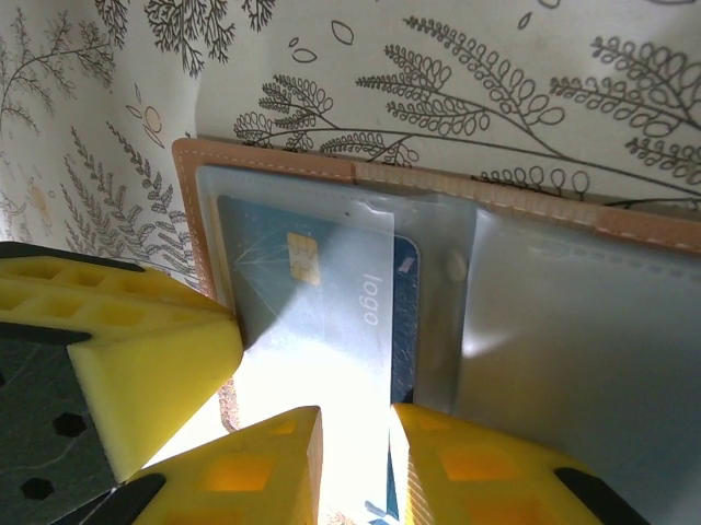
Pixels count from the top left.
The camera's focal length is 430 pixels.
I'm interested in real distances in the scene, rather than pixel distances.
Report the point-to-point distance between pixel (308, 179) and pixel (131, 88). 7.3 cm
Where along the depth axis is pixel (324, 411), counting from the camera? 10.9 cm
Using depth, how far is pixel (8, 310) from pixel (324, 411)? 7.4 cm
